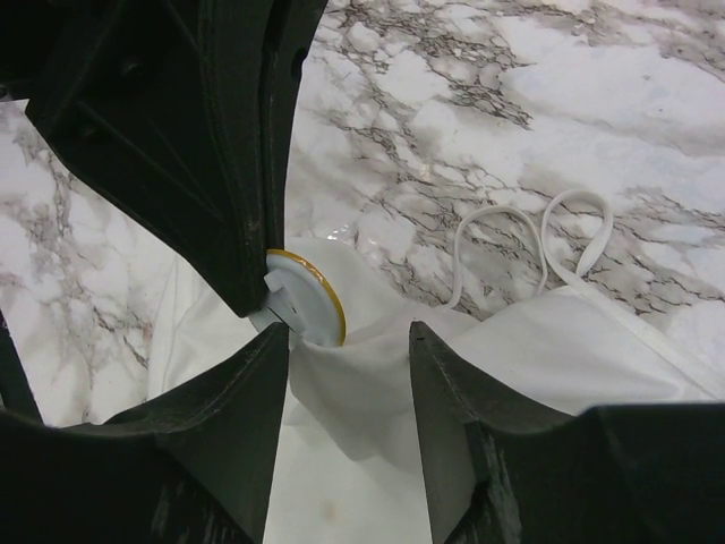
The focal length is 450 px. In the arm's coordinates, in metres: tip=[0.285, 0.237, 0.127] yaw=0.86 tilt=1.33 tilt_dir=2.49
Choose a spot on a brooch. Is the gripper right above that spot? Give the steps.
Brooch: pixel (308, 297)
Spot straight below the gripper: (347, 333)
Error right in the picture ≈ -0.009 m
Error up in the picture ≈ 0.009 m
Picture right, in the arm's axes = (cos(yaw), sin(yaw)) = (cos(0.86), sin(0.86)) = (0.652, 0.758)
Picture up, in the arm's axes = (-sin(yaw), cos(yaw)) = (-0.758, 0.652)
Move = error right * picture right + error up * picture up = -0.009 * (0.652, 0.758) + 0.009 * (-0.758, 0.652) = (-0.013, -0.001) m
Target = tip + move = (0.285, 0.237) + (-0.013, -0.001) = (0.272, 0.236) m
Length of the move = sqrt((-0.013)^2 + (-0.001)^2) = 0.013 m
Lined up (within 0.02 m)? 0.013 < 0.02, so yes
